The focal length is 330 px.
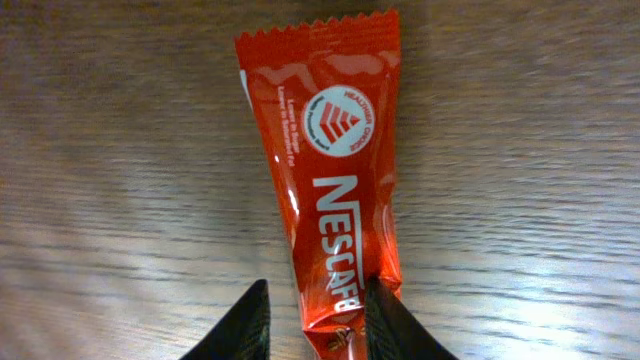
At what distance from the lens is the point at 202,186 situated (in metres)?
0.099

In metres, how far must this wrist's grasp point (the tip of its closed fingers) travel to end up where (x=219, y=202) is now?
0.041

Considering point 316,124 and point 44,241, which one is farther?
point 44,241

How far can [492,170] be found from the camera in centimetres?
7.9

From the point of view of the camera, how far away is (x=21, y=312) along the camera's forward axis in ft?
0.462

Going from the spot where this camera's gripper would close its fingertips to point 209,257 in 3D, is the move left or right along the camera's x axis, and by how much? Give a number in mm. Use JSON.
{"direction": "left", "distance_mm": 36}

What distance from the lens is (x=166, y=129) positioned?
94 millimetres

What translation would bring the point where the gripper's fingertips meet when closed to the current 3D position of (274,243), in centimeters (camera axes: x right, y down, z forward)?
(-1.3, -1.4, 0.5)

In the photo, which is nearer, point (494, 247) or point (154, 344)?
point (494, 247)

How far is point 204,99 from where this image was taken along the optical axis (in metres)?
0.089

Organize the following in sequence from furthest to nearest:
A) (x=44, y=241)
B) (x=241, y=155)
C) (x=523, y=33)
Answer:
(x=44, y=241) → (x=241, y=155) → (x=523, y=33)

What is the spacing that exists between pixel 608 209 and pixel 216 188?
0.337 ft

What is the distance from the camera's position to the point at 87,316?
132mm

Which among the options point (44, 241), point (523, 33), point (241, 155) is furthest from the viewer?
point (44, 241)

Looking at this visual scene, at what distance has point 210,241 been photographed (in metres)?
0.105

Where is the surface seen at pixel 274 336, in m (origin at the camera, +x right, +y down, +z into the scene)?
(-0.016, 0.055, 0.114)

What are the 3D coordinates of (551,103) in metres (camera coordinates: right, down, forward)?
(0.052, -0.017, 0.072)

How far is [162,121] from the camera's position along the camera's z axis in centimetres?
9.4

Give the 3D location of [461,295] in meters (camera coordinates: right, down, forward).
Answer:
(0.041, 0.033, 0.093)

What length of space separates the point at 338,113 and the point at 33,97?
0.100 metres

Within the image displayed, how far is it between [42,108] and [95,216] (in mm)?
38

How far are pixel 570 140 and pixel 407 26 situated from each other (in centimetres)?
4.5

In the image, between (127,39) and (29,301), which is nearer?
(127,39)

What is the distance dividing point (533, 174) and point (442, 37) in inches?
1.55

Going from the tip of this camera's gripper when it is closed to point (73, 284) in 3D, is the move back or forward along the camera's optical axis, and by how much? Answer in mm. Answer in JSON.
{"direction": "forward", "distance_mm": 32}

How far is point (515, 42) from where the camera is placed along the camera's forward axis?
69 millimetres
